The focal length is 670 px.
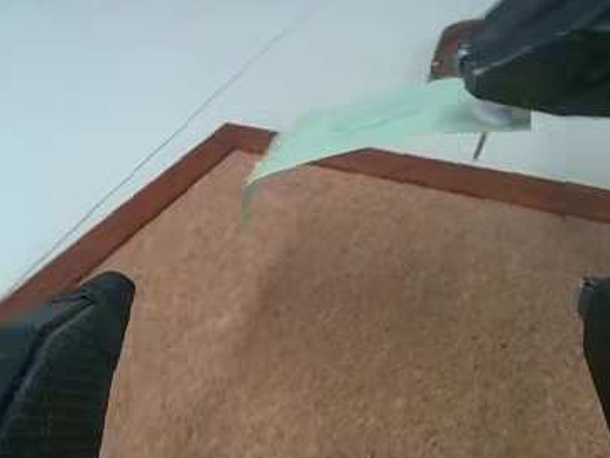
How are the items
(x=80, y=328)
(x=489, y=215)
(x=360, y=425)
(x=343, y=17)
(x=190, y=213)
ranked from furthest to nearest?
(x=343, y=17) → (x=190, y=213) → (x=489, y=215) → (x=360, y=425) → (x=80, y=328)

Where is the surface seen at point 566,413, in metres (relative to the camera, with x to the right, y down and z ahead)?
(0.067, 0.047, 0.169)

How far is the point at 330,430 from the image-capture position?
0.173 metres

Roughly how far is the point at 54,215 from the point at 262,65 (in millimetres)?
177

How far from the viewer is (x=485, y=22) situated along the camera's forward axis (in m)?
0.124

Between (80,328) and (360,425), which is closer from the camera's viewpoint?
(80,328)

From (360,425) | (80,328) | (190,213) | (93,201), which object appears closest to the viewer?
(80,328)

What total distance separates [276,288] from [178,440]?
64 mm

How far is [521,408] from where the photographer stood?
0.171 m

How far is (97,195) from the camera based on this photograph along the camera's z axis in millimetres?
312

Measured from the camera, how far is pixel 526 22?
0.117 m

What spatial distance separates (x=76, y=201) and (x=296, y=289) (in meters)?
0.142

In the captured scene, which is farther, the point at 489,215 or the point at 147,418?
the point at 489,215

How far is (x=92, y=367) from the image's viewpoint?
3.35 inches

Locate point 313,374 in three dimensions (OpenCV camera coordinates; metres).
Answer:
(0.002, 0.042, 0.189)

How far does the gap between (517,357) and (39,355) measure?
0.146 m

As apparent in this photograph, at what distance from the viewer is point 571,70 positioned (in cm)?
11.4

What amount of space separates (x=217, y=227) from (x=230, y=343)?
64mm

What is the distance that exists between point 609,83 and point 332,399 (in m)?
0.107

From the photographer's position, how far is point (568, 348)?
0.610 feet

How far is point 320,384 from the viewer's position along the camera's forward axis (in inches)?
7.33

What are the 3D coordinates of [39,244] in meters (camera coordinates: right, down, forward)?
(-0.114, 0.007, 0.285)
